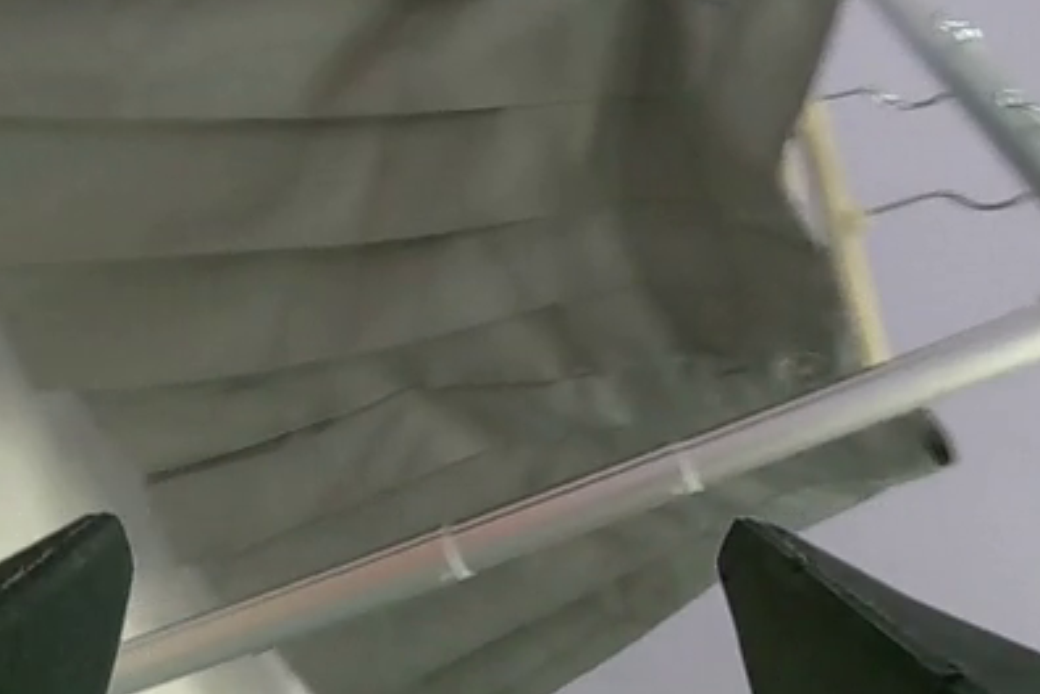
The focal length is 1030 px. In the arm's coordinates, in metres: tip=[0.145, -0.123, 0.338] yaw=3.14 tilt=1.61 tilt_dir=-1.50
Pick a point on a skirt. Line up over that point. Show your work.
Skirt: at (363, 206)
Spot straight below the gripper: left of the picture
Gap right in the picture ≈ 0.094 m
Gap up in the picture ≈ 0.255 m
Picture right, in the arm's axes = (cos(yaw), sin(yaw)) = (cos(3.14), sin(3.14)) = (-1.000, 0.002)
Picture up, in the arm's axes = (-sin(yaw), cos(yaw)) = (-0.002, -1.000)
Move = gap right × picture right + gap up × picture up = 0.094 × (-1.000, 0.002) + 0.255 × (-0.002, -1.000) = (-0.095, -0.255) m
Goal = tip + move = (0.145, -0.123) + (-0.095, -0.255) = (0.050, -0.378) m
Distance to move = √((-0.095)² + (-0.255)²) = 0.272 m
Lined up before the move (within 0.02 m)? 0.272 ≥ 0.02, so no
